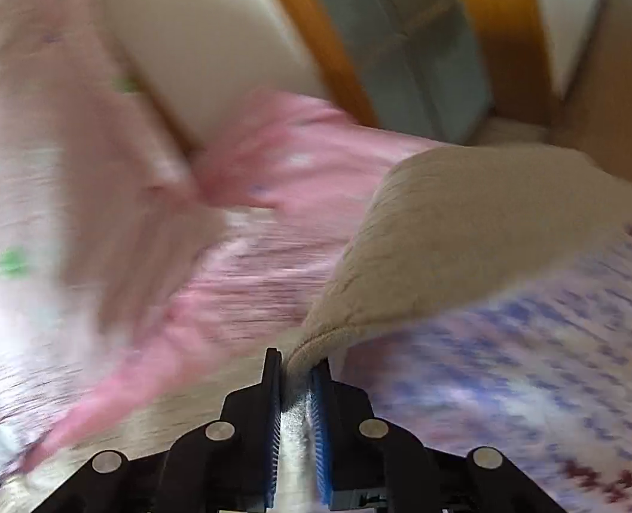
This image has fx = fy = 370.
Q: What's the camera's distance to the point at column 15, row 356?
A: ~193 millimetres
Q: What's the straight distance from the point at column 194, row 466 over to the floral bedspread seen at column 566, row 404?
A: ~157 millimetres
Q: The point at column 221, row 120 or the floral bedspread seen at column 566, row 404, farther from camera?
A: the point at column 221, row 120
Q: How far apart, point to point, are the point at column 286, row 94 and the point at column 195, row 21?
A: ~137 millimetres
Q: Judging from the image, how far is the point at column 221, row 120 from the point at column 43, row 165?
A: ~238 millimetres
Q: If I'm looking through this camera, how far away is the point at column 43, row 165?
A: ~187 millimetres
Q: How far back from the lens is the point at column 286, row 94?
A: ~394 millimetres
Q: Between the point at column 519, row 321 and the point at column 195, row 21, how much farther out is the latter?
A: ~165 millimetres
